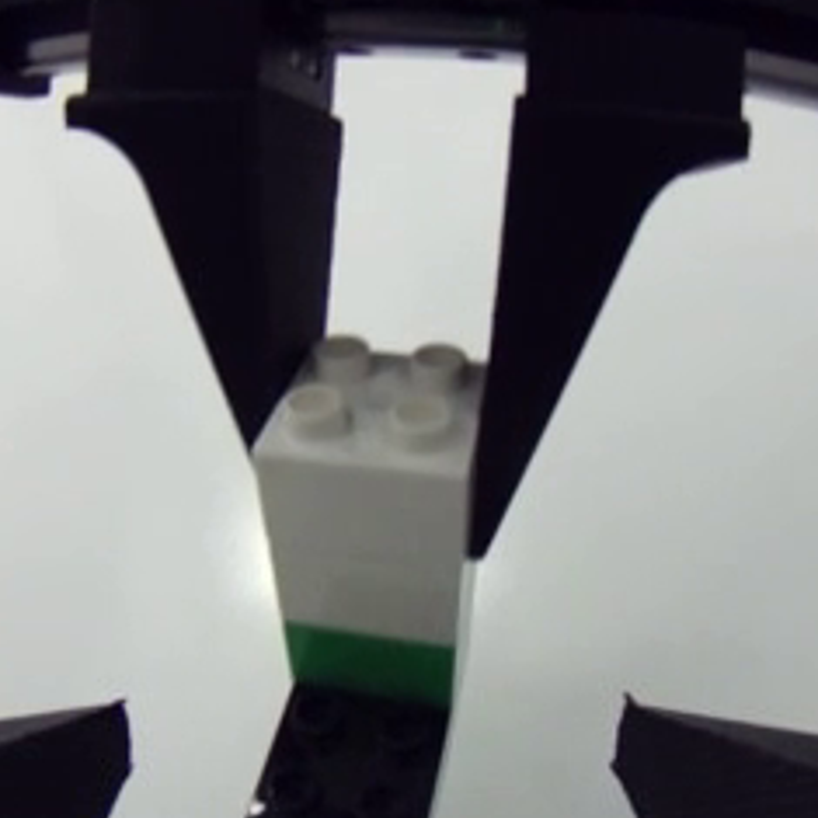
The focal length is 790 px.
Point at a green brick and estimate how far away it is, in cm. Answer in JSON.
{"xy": [384, 666], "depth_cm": 13.6}
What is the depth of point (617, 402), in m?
0.311
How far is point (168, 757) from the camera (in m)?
0.241
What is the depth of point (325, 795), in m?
0.129
